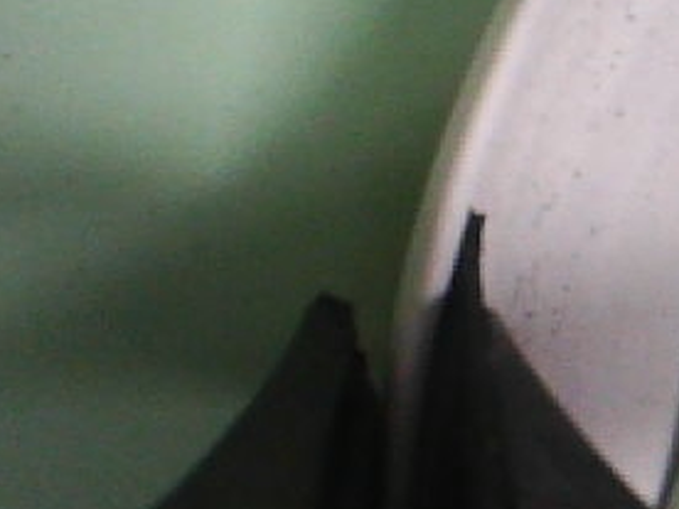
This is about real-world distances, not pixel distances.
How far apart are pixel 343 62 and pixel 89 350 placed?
0.140 ft

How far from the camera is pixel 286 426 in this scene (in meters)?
0.097

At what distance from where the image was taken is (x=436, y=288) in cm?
12.0

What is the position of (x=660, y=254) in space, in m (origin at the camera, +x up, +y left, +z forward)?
(0.000, -0.041, 0.154)

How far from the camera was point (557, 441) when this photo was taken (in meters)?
0.094

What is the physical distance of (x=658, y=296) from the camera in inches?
6.11

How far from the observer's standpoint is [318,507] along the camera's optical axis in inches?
3.37

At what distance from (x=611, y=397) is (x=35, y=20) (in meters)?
0.084

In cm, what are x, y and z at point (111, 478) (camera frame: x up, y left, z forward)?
(-2.3, 2.3, 13.0)

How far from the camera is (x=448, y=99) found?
0.480ft

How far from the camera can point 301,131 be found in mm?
137

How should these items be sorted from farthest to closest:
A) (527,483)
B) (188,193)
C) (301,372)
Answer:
(188,193), (301,372), (527,483)

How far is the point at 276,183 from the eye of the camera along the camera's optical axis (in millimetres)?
136

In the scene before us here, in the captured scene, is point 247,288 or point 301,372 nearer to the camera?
point 301,372

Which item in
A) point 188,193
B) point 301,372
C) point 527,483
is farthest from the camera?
point 188,193

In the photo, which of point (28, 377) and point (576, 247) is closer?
point (28, 377)

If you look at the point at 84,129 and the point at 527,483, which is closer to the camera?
the point at 527,483

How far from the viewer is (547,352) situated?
14.9cm

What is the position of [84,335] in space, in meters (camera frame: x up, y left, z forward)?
(-0.008, 0.026, 0.128)

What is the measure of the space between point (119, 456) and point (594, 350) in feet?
0.196

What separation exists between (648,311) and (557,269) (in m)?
0.016

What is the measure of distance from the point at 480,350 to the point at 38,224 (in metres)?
0.048

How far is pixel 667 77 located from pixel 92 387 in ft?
0.254
